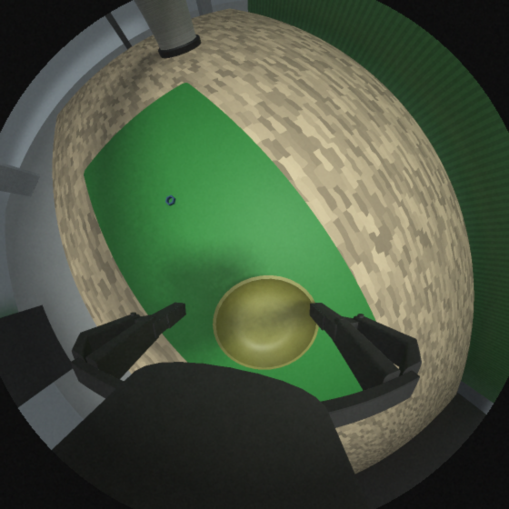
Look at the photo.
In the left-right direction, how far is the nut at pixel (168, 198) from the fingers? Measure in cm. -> 8.5 cm to the left.
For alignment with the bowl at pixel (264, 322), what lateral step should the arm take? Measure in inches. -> 0.7 in to the right.
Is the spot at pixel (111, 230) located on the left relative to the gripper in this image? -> Yes.
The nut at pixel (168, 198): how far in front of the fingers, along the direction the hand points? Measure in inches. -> 0.8 in.
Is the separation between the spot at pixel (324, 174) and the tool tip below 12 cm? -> No.
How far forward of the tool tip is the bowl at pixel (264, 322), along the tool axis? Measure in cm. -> 2.7 cm.
